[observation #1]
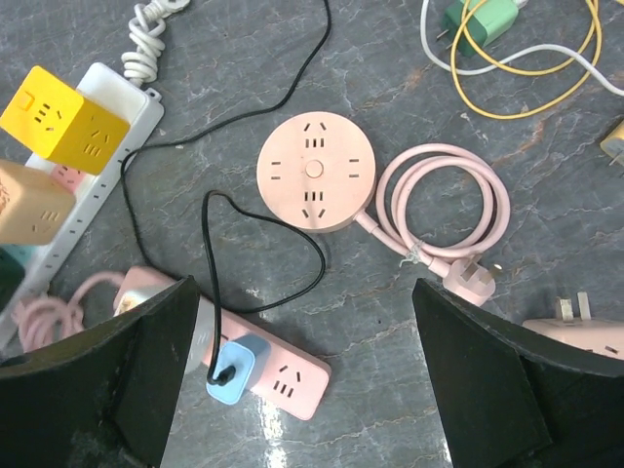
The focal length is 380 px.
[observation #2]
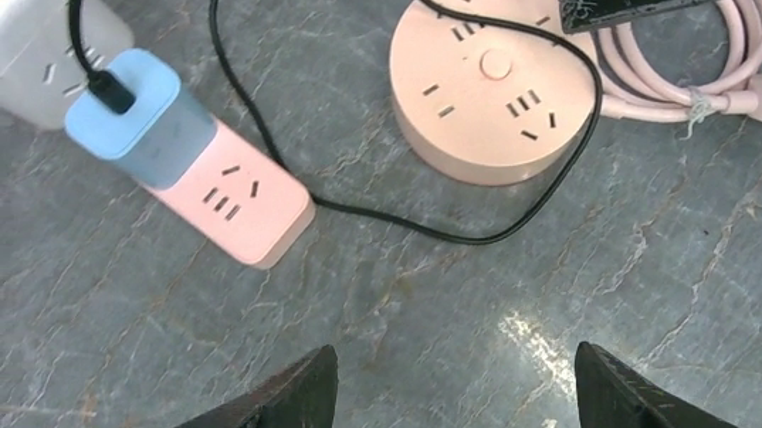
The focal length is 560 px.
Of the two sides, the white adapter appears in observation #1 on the right.
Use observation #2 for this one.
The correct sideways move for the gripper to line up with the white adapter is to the left.
